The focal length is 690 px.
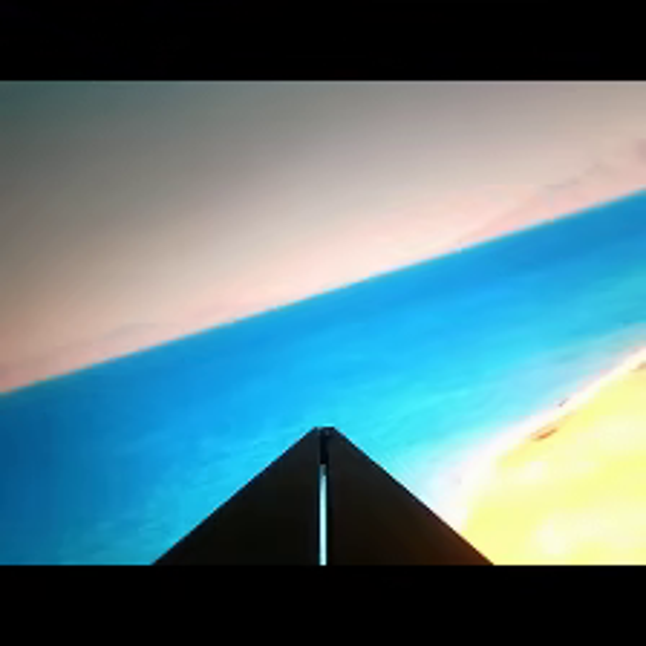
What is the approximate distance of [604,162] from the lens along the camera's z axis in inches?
19.26

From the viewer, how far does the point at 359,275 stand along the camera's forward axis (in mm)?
510

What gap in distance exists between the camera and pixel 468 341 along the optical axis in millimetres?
478

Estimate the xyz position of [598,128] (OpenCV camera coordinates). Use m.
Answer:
(0.210, -0.146, 0.490)

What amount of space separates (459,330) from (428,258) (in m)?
0.059

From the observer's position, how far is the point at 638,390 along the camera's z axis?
0.430 meters

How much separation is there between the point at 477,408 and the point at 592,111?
22.8 cm

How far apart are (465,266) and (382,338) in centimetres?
7.9

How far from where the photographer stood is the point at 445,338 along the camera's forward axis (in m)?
0.481

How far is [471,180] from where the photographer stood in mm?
500

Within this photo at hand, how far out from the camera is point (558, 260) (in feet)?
1.571

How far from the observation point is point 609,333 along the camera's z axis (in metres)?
0.452

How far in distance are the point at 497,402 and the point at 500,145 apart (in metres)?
0.185

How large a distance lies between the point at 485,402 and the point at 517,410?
0.82 inches

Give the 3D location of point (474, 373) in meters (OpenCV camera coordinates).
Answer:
(0.117, 0.026, 0.467)

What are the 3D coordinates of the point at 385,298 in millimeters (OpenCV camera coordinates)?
(60, -26, 500)

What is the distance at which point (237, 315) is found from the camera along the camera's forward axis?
52.0 centimetres

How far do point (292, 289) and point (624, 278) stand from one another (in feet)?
0.751
